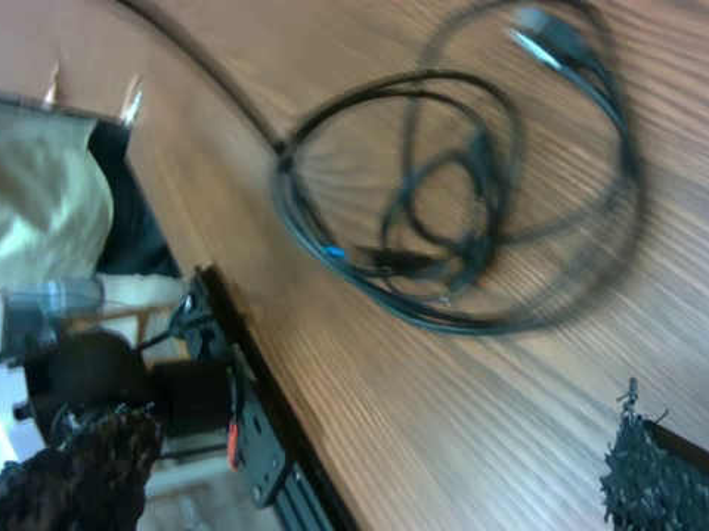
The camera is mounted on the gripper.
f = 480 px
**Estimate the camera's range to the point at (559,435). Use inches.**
8.9 in

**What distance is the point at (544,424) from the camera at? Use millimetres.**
232 mm

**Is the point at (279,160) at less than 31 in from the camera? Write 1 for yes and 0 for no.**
1

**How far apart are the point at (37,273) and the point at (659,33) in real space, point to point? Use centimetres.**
111.5 cm

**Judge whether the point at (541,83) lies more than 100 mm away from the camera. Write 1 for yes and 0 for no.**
1

